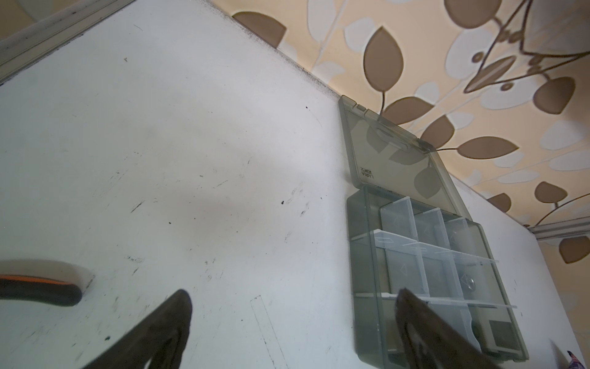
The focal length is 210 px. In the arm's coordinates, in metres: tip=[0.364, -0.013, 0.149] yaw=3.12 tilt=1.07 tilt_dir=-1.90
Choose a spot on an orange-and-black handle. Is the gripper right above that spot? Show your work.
Orange-and-black handle: pixel (58, 296)
Where the gripper would land: (226, 306)
Offset right in the picture ≈ -0.119 m
Offset up in the picture ≈ 0.005 m
Picture right, in the arm's axes = (cos(yaw), sin(yaw)) = (cos(3.12), sin(3.12)) = (-1.000, 0.022)
Picture up, in the arm's axes = (-sin(yaw), cos(yaw)) = (-0.022, -1.000)
Move = offset right · picture right + offset up · picture up = -0.119 · (-1.000, 0.022) + 0.005 · (-0.022, -1.000) = (0.119, -0.008) m
New position = tip + move = (0.364, -0.013) + (0.119, -0.008) = (0.483, -0.021) m
Distance to move = √(0.119² + (-0.008)²) = 0.119 m
Lined up (within 0.02 m)? 0.119 ≥ 0.02, so no
